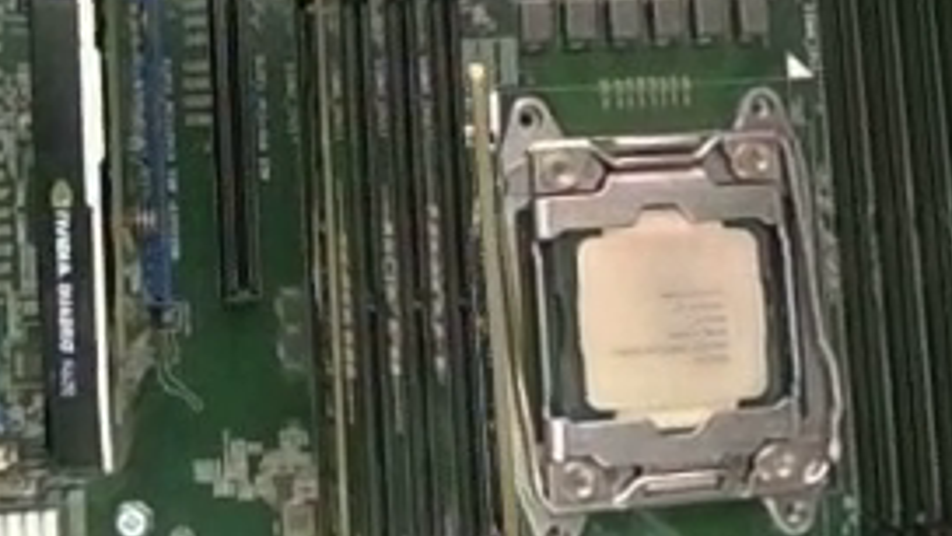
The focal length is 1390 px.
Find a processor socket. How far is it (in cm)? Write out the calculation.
Location: (673, 383)
Opposite edges: (660, 139), (683, 503)
Apparent span = sqrt((683 - 660)^2 + (503 - 139)^2) = 365 px
Real span ≈ 8.2 cm
Depth = focal length * real span / apparent span = 1390 * 8.2 / 365 = 31.2 cm
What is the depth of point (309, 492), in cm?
30.5
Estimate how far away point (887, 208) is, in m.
0.328
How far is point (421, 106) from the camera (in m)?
0.317
